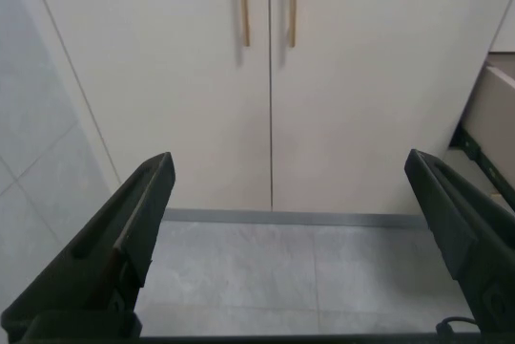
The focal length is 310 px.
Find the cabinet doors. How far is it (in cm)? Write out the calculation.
Location: (347, 96)
Endpoints: (272, 107), (463, 107)
Apparent size = 463 − 272 = 191 px
True size ≈ 41.8 cm
Depth = focal length × true size ÷ apparent size = 310 × 41.8 ÷ 191 = 67.8 cm
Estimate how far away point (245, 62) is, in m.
0.63
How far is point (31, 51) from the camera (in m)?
0.59
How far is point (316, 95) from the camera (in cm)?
67.0
